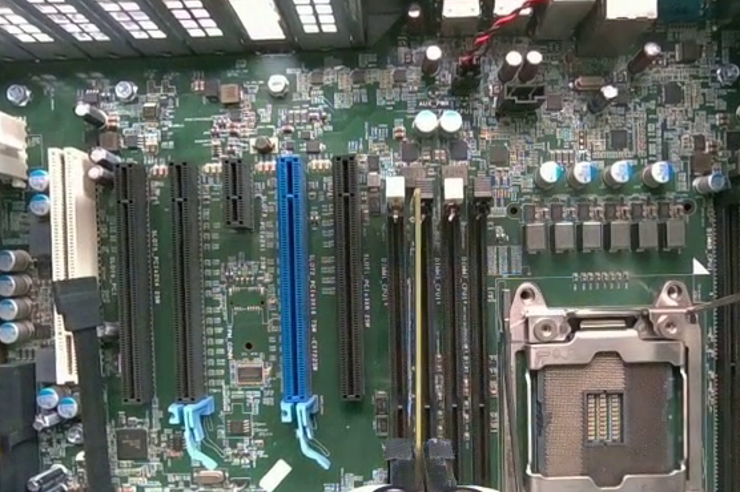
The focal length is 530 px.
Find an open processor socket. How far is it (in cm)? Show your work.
Pixel: (604, 410)
Opposite edges: (526, 415), (701, 406)
Size in pixels = √((701 - 526)² + (415 - 406)²) = 175 px
True size ≈ 6.7 cm
Depth = focal length · true size / size in pixels = 530 · 6.7 / 175 = 20.3 cm
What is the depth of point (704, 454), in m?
0.200
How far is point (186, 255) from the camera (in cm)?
19.5
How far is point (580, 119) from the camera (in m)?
0.198
